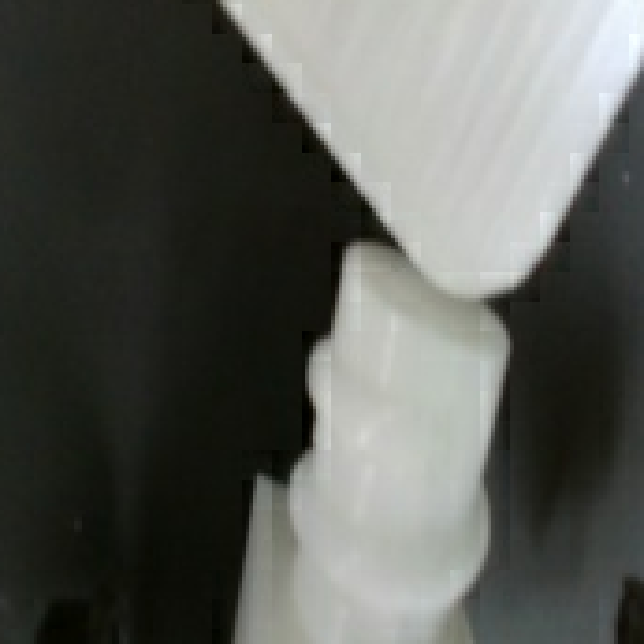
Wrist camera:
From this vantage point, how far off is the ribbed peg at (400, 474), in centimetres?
6.4 cm
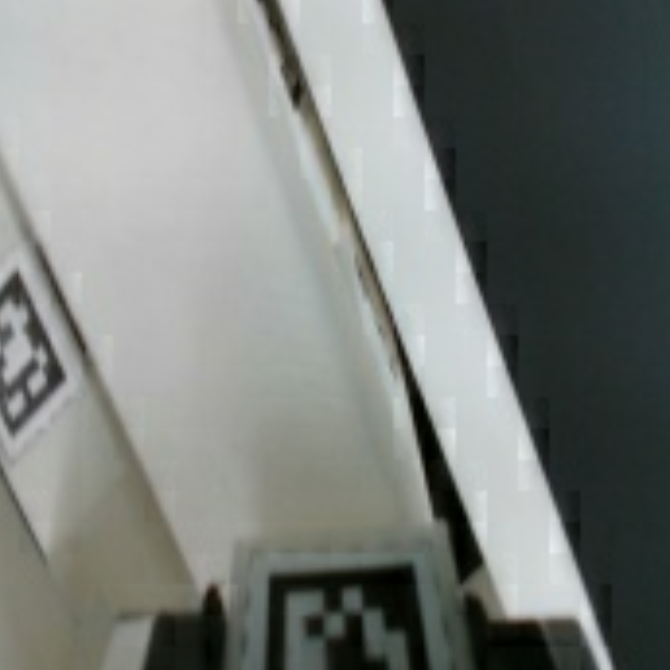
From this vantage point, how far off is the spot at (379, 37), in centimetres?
14.9 cm
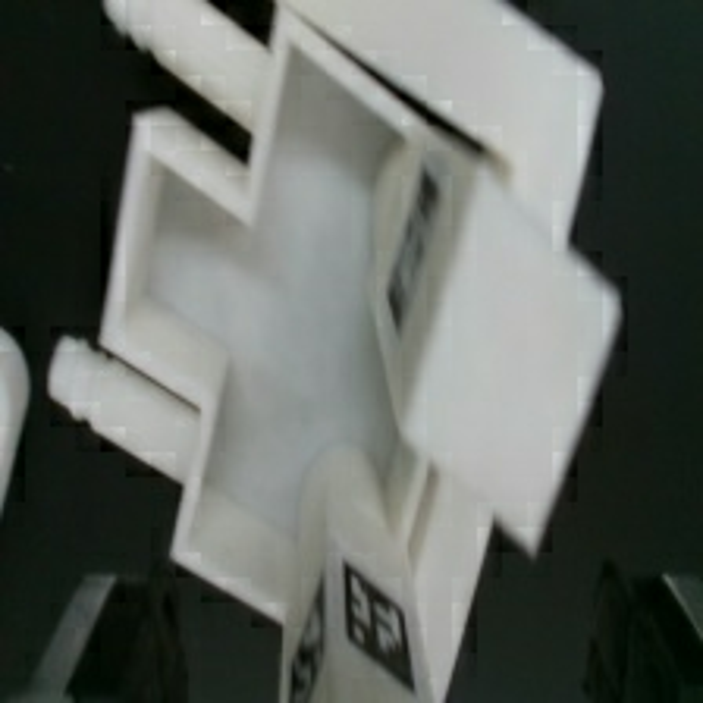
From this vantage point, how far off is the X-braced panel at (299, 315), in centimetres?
17.7 cm
